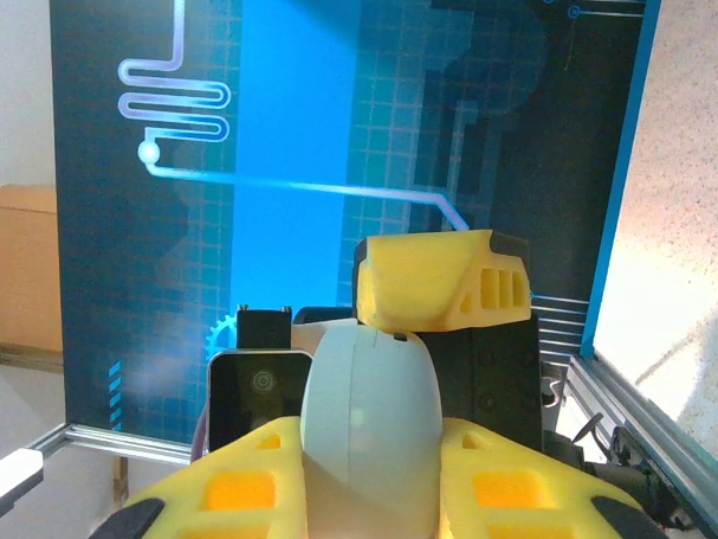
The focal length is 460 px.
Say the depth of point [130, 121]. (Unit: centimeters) around 80.7 cm
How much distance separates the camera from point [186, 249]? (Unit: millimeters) around 830 mm
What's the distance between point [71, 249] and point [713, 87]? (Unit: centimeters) around 99.3 cm
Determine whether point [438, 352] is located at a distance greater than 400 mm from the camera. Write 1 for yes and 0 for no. 0
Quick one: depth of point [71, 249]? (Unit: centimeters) around 86.9 cm
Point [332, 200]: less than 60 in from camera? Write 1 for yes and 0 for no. 1
